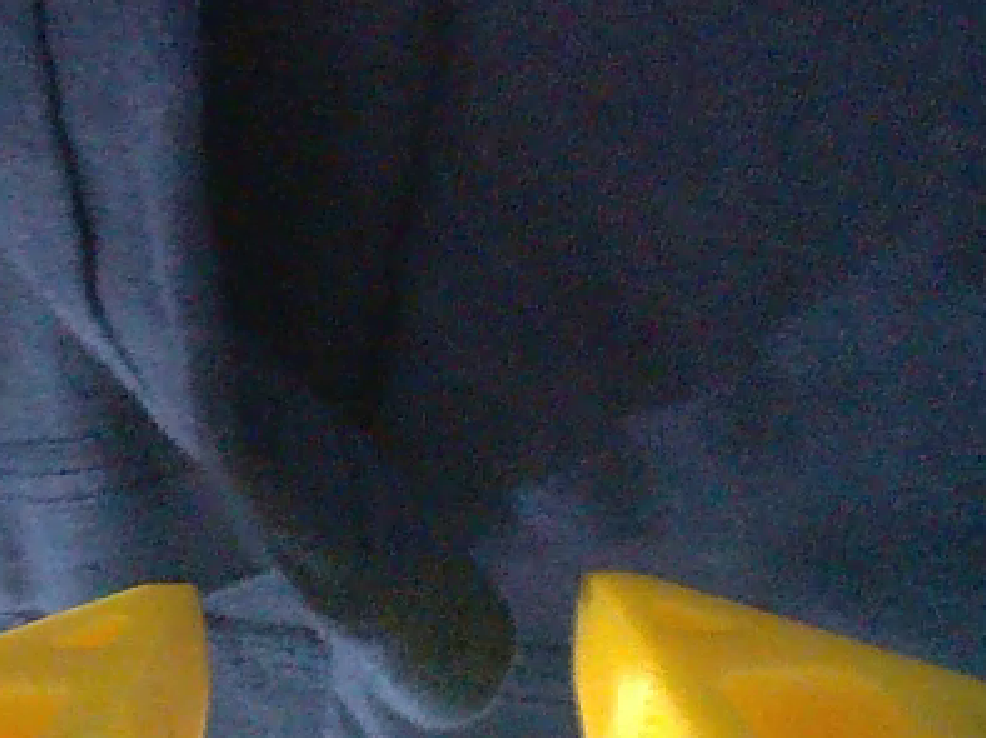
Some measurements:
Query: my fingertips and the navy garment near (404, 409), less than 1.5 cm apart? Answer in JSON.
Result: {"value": false}
